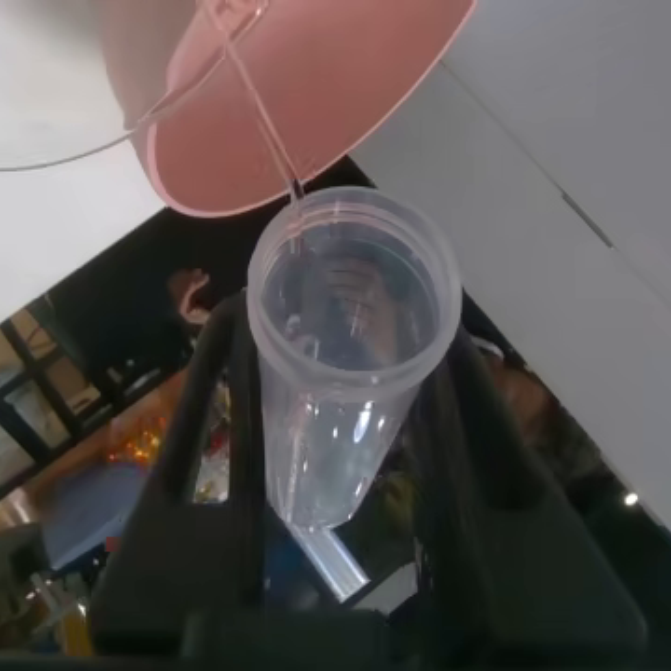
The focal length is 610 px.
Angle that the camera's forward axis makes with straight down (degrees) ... 84
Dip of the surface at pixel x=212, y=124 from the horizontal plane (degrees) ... 71
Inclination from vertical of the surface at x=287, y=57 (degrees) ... 28
